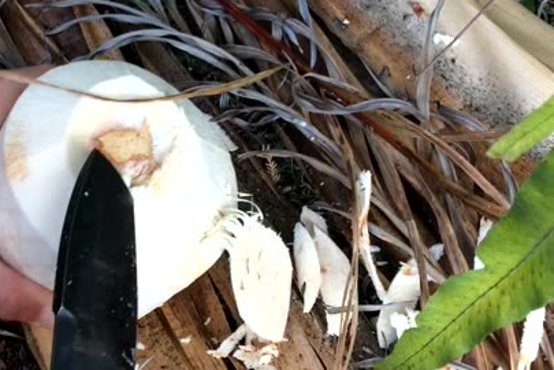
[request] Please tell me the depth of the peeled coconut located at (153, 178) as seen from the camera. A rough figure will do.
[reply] 0.59 metres, roughly.
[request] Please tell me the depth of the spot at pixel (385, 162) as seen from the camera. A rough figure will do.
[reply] 0.68 metres, roughly.
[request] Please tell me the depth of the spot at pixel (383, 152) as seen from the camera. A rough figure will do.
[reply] 0.68 metres, roughly.
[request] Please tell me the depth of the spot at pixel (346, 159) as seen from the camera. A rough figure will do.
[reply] 0.66 metres, roughly.
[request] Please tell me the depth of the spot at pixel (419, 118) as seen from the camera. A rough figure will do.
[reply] 0.67 metres, roughly.
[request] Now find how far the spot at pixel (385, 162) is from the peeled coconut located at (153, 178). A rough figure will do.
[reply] Close to 0.14 metres.
